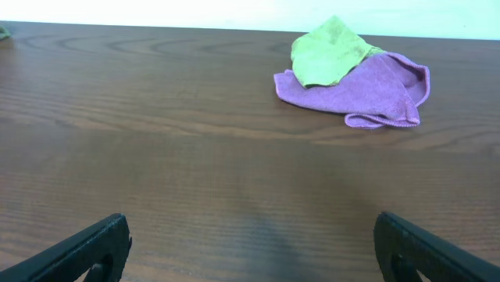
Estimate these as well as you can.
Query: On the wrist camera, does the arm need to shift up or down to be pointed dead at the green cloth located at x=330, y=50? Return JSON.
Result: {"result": "up"}
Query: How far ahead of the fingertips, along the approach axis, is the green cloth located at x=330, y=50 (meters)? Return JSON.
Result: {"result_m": 0.369}
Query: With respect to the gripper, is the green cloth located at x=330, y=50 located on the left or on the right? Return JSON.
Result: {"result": "right"}
